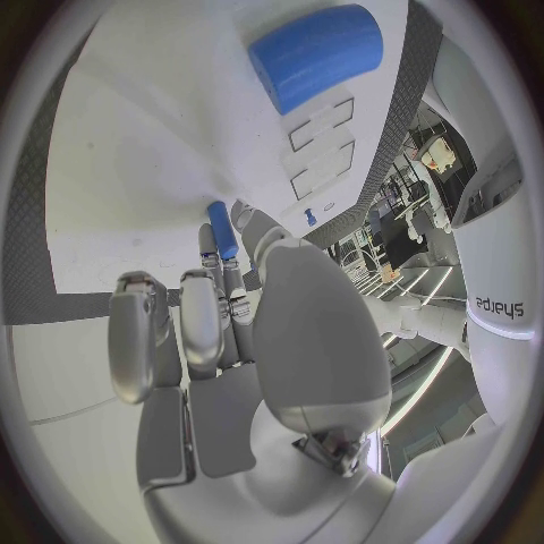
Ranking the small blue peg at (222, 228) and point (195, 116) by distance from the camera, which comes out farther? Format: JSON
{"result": "small blue peg at (222, 228)"}
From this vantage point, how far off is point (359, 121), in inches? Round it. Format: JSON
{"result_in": 4}
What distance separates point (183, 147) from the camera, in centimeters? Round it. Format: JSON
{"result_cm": 8}
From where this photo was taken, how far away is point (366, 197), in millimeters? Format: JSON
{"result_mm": 312}
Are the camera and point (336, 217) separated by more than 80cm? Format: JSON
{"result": false}
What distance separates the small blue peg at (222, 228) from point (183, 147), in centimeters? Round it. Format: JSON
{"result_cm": 6}
